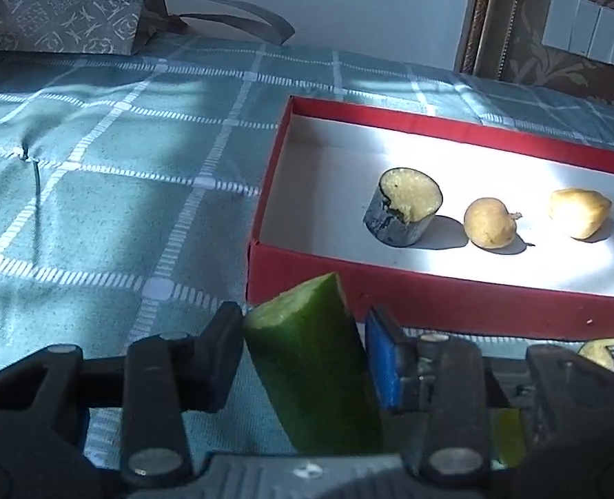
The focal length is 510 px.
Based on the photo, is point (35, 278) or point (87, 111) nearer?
point (35, 278)

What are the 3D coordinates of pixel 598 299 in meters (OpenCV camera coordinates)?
(0.135, 0.027, 0.211)

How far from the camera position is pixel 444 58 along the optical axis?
715 mm

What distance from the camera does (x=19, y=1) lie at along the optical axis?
440mm

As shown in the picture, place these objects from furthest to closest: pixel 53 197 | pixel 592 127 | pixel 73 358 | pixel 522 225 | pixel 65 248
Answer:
pixel 592 127 → pixel 522 225 → pixel 53 197 → pixel 65 248 → pixel 73 358

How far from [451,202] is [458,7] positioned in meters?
0.490

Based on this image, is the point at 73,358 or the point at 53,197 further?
the point at 53,197

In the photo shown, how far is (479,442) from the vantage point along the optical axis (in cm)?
6.7

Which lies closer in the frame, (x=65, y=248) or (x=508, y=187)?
(x=65, y=248)

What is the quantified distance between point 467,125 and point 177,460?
0.354 m

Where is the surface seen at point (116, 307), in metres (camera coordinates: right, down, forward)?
(-0.081, 0.026, 0.208)

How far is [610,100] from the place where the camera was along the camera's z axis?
29.06 inches

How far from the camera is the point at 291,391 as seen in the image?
0.137m

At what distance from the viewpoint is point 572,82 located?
71.9 centimetres

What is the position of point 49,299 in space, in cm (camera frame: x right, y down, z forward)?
(-11.3, 2.5, 20.7)

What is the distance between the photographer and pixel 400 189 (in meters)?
0.265

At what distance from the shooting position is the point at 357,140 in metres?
0.368

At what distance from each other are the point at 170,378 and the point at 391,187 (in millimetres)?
200

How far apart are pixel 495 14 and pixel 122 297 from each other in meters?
0.673

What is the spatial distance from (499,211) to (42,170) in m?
0.279

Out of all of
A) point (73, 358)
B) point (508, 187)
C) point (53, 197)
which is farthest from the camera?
point (508, 187)

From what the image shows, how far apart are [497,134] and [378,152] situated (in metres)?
0.096

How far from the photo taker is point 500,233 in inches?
10.82
